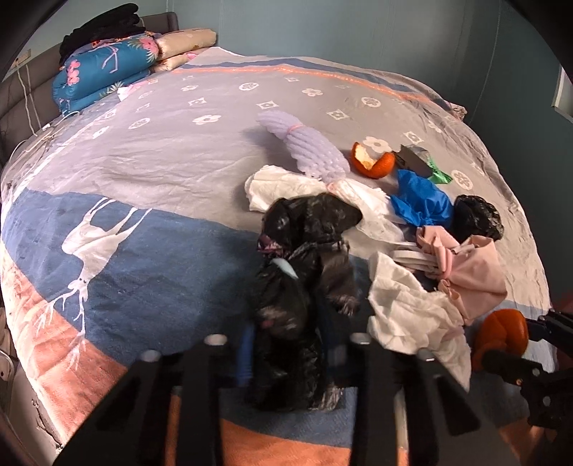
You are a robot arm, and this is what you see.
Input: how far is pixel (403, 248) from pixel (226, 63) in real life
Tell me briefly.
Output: Straight-line distance, pixel (226, 63) to pixel (403, 248): 85.2 cm.
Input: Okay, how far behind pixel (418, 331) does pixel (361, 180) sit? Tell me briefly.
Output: Relative to pixel (418, 331), pixel (361, 180) is further back by 12.0 cm.
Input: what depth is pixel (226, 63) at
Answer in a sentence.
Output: The distance from the camera to pixel (226, 63) comes out to 58.8 cm.
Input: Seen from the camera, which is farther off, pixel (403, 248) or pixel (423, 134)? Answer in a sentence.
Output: Between pixel (403, 248) and pixel (423, 134), the more distant from the lens is pixel (423, 134).
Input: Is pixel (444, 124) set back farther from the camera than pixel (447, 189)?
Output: Yes
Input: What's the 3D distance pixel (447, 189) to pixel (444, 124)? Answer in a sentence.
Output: The real-world distance between pixel (447, 189) and pixel (444, 124) is approximately 30.1 cm.
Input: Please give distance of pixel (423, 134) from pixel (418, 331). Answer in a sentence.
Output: A straight line from pixel (423, 134) to pixel (418, 331) would be 40.4 cm long.
